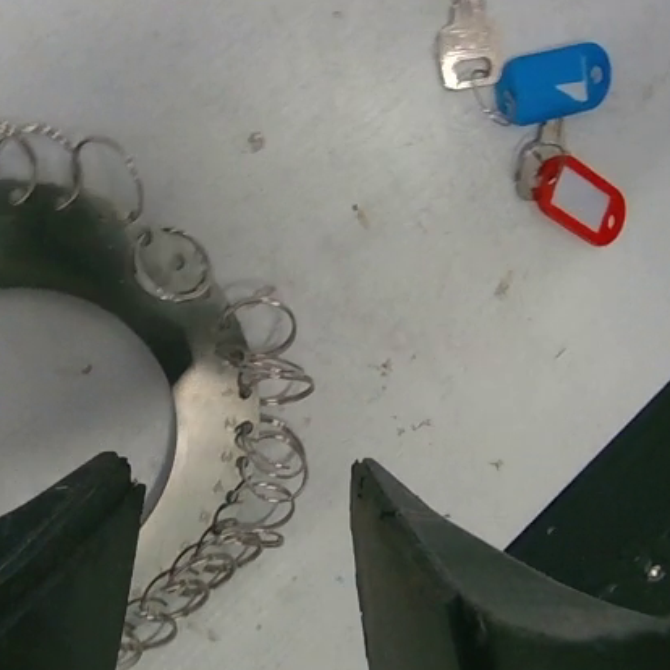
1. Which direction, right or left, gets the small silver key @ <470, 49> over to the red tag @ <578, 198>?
Right.
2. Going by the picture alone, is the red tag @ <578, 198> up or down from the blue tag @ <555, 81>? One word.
Down.
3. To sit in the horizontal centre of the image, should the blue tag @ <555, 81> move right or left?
Left.
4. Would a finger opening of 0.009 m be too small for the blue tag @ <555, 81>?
Yes.
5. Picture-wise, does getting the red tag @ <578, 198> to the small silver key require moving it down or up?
Up.
